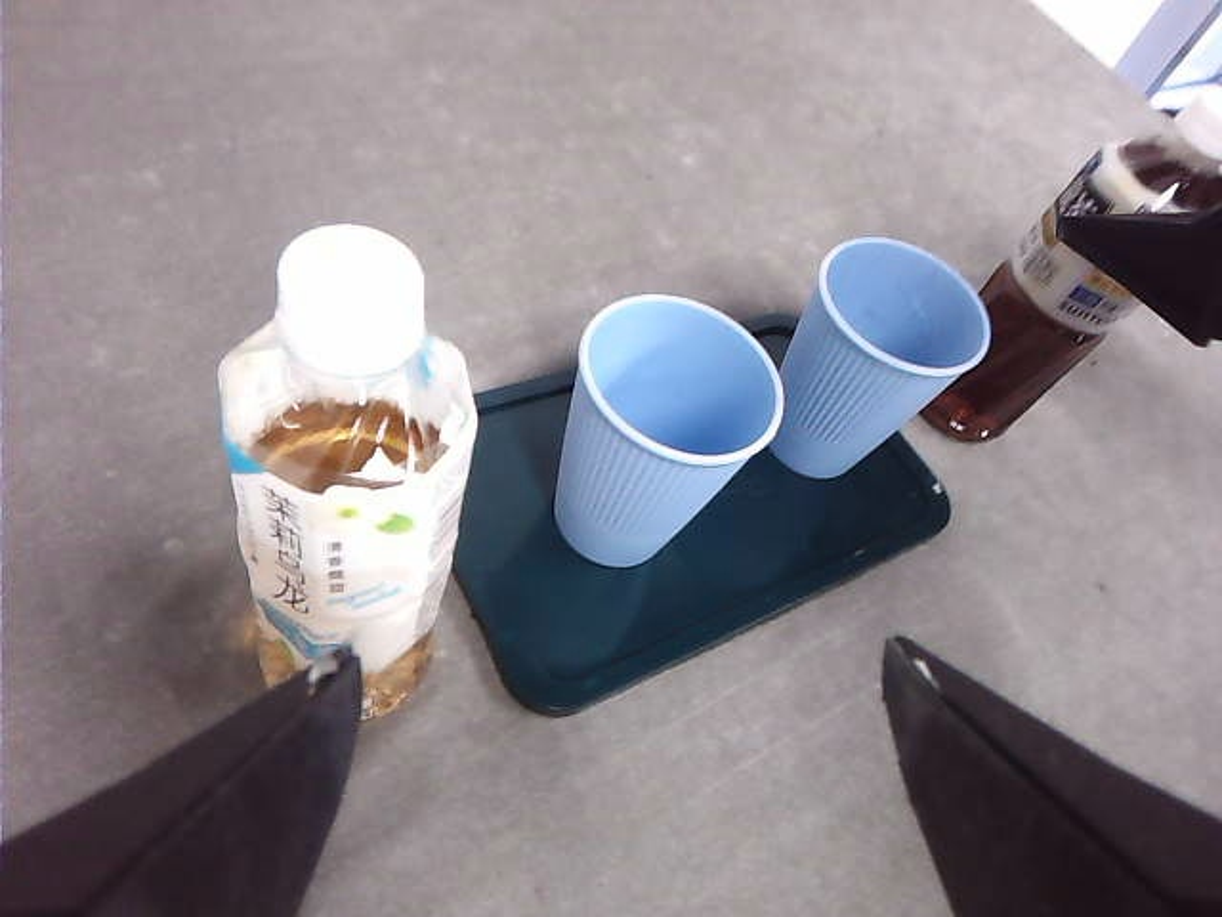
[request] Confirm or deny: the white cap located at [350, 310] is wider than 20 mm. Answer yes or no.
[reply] yes
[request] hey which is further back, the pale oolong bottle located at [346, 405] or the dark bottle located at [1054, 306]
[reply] dark bottle
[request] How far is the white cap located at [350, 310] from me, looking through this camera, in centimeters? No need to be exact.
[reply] 19
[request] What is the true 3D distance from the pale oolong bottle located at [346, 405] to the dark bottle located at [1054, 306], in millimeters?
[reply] 372
